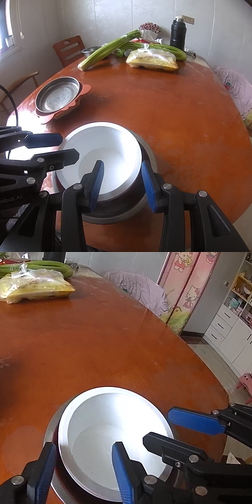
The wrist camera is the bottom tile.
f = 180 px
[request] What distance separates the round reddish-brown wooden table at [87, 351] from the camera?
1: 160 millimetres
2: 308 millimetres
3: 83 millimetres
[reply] 2: 308 millimetres
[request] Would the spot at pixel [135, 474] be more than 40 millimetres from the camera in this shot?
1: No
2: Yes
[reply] 2: Yes
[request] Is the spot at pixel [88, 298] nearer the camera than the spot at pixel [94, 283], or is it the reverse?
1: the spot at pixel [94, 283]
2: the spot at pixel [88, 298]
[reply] 2: the spot at pixel [88, 298]
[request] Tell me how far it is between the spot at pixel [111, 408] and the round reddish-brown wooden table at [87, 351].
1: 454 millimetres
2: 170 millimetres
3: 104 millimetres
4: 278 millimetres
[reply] 2: 170 millimetres
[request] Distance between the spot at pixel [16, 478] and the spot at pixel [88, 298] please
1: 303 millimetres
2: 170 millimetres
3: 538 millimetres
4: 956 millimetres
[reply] 3: 538 millimetres
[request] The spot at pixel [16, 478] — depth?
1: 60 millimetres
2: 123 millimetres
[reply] 1: 60 millimetres
